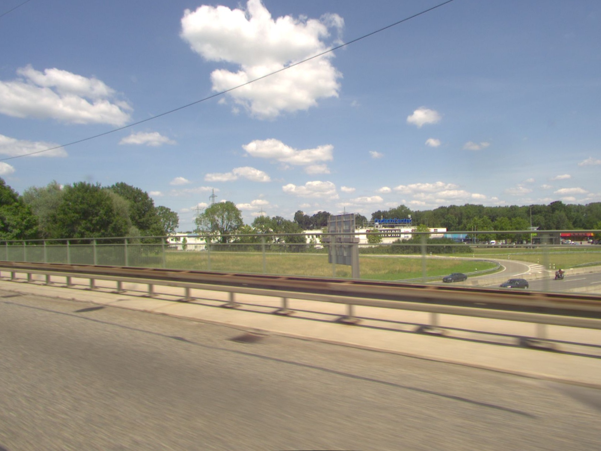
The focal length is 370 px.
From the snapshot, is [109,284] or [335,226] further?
[335,226]

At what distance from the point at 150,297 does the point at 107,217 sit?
6579cm

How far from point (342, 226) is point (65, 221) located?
5738 centimetres

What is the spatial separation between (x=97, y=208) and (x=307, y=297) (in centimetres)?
6955

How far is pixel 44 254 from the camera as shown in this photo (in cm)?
1971

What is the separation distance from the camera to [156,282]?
26.8 ft

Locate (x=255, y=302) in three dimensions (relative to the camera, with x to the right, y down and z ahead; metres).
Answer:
(-0.96, 1.58, 7.91)

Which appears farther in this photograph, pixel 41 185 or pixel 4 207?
pixel 41 185

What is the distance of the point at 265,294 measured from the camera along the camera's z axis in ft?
21.0

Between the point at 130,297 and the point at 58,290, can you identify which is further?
the point at 58,290

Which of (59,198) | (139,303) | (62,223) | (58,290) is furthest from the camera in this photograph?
(59,198)

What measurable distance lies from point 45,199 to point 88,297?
258 feet

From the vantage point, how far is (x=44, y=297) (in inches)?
384

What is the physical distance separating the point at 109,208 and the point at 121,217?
5.60 m

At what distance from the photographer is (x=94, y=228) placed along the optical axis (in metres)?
68.0

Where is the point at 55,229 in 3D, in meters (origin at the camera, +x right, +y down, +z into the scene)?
(-41.77, 0.71, 64.86)

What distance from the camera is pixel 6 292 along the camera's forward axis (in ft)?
37.1

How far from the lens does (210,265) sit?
12.6 m

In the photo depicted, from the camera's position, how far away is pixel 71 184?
69.2 m

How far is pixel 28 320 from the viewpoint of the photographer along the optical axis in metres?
7.04

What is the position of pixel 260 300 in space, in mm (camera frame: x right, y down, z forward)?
(-872, 1568, 7986)

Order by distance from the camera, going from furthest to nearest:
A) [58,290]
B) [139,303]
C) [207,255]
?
[207,255] → [58,290] → [139,303]

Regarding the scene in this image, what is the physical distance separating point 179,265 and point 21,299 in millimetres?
4815
